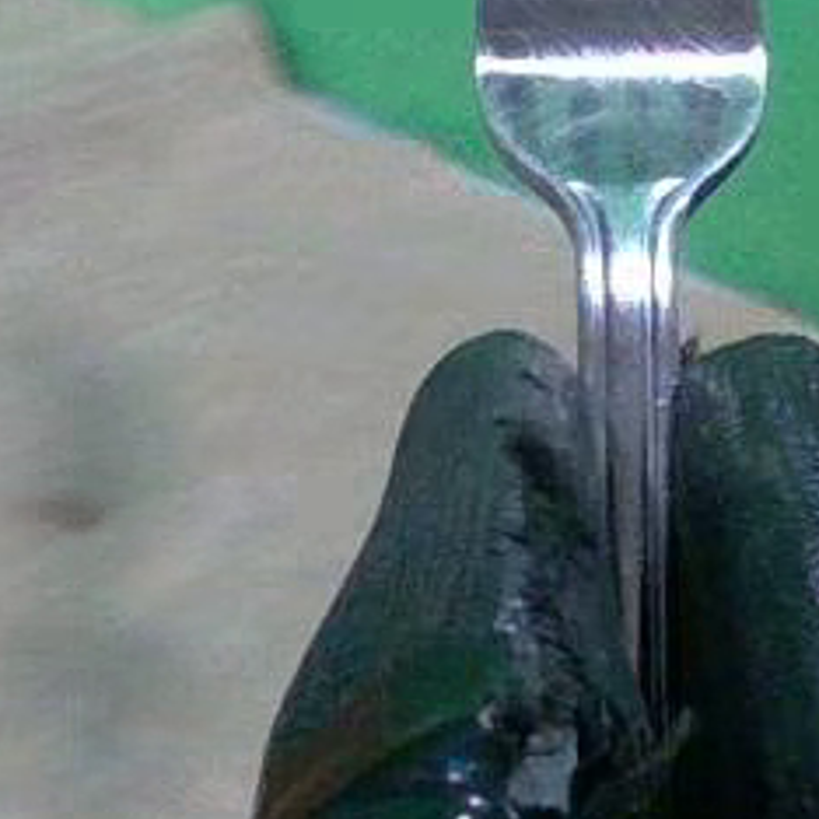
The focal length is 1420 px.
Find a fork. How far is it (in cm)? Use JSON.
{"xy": [617, 54], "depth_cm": 11.5}
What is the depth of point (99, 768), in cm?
21.4
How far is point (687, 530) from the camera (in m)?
0.081
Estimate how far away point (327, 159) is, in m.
0.367
